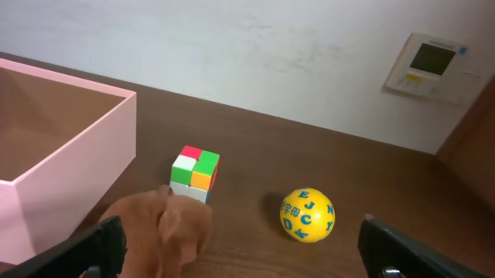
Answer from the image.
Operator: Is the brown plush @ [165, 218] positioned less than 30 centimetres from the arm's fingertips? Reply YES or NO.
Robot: YES
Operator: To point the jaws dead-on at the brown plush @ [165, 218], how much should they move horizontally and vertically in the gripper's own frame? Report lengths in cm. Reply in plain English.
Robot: The in-plane displacement from the gripper axis to the brown plush @ [165, 218] amounts to 6.7 centimetres left and 7.8 centimetres down.
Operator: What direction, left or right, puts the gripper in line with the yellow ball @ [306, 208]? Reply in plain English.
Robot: Relative to the gripper, the yellow ball @ [306, 208] is on the right.
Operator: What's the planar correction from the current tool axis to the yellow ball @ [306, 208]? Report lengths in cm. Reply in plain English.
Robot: In gripper coordinates, pointing the fingers straight at the yellow ball @ [306, 208] calls for a shift of 6.8 centimetres right and 11.8 centimetres down.
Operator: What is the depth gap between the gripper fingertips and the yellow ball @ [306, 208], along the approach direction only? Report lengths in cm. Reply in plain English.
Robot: The gripper's remaining advance to be level with the yellow ball @ [306, 208] is 15.2 centimetres.
